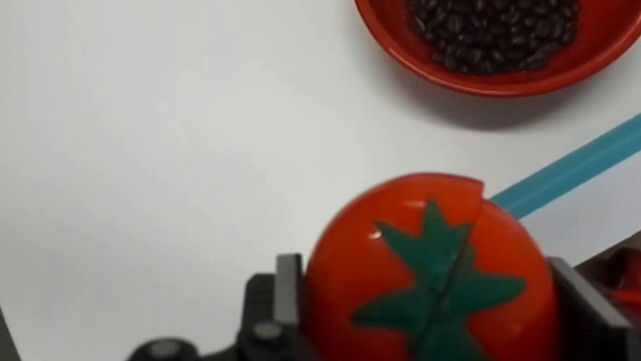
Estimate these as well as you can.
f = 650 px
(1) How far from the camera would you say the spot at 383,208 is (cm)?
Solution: 15.3 cm
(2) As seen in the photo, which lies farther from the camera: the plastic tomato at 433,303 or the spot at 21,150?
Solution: The spot at 21,150
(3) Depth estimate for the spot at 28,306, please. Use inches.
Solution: 15.8 in
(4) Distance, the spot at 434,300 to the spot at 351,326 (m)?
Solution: 0.019 m
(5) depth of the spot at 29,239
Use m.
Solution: 0.410 m
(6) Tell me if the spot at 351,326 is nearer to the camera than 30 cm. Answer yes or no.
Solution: Yes
